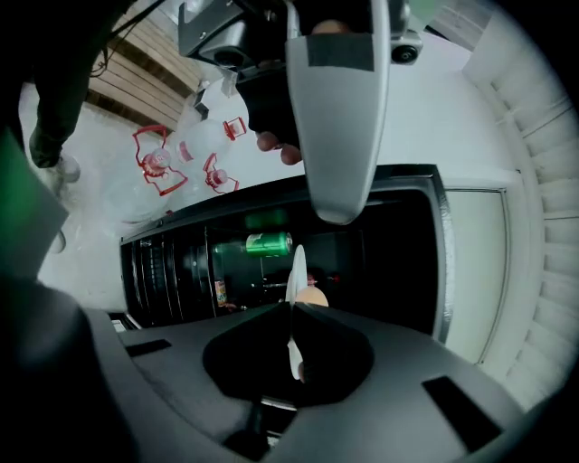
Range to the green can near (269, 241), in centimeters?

roughly 33.8 cm

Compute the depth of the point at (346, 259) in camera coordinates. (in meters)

roughly 0.440 m

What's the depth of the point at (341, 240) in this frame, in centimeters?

roughly 44.7 cm

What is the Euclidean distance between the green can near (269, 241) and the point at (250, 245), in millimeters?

roughly 55 mm

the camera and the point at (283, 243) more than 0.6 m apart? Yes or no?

no

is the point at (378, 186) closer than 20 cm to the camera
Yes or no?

yes

